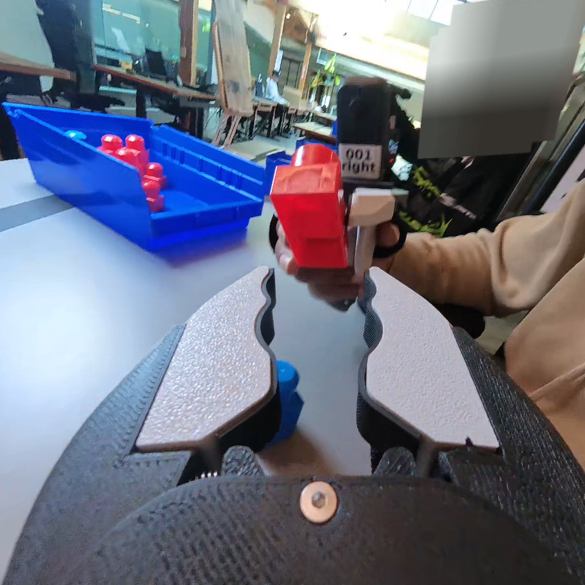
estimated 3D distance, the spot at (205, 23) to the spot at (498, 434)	681 centimetres
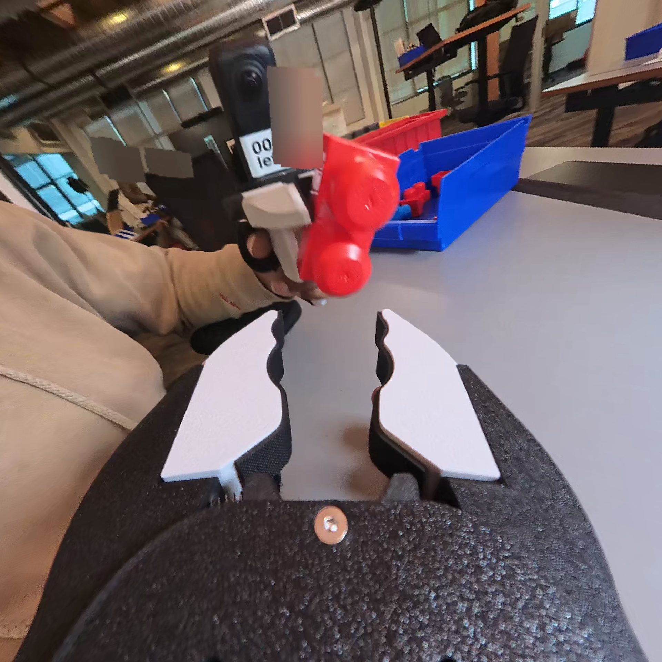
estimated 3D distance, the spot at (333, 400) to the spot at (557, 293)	24 centimetres
